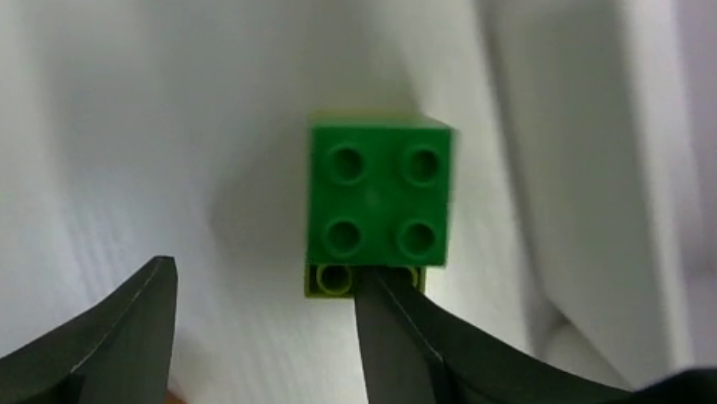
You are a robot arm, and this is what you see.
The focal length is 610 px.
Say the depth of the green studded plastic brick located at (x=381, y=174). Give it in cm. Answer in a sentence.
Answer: The estimated depth of the green studded plastic brick located at (x=381, y=174) from the camera is 12.9 cm.
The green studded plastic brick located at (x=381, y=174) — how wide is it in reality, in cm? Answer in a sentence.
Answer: In reality, the green studded plastic brick located at (x=381, y=174) is 2.9 cm wide.
